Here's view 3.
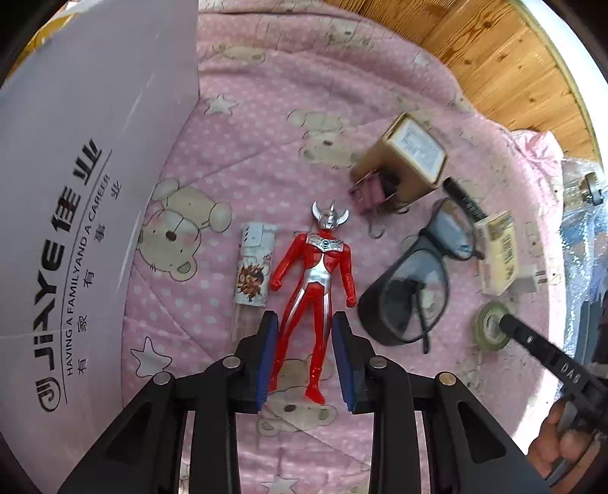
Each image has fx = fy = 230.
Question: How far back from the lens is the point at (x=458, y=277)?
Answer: Around 6.9 inches.

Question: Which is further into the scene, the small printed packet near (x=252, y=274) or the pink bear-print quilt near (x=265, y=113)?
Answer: The pink bear-print quilt.

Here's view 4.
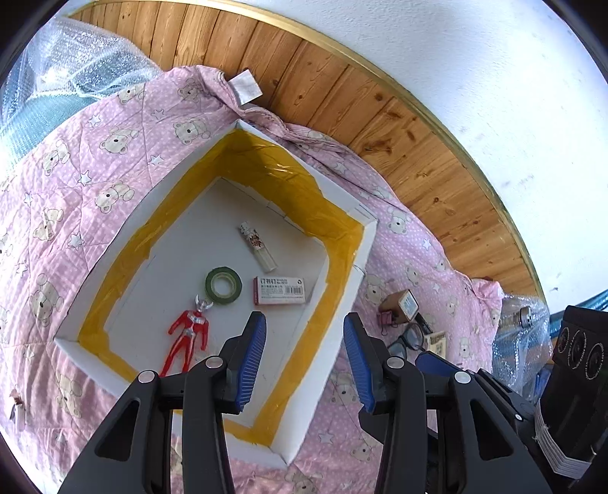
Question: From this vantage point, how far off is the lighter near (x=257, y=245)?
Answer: Around 12.6 inches.

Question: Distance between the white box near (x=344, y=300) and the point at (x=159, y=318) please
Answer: Around 8.5 inches.

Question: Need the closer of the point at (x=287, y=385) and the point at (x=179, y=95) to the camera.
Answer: The point at (x=287, y=385).

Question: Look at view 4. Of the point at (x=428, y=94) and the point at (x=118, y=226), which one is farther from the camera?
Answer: The point at (x=428, y=94).

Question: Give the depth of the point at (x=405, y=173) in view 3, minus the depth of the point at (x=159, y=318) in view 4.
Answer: -4.3 inches.

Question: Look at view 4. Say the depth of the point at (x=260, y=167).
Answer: Around 11.5 inches.

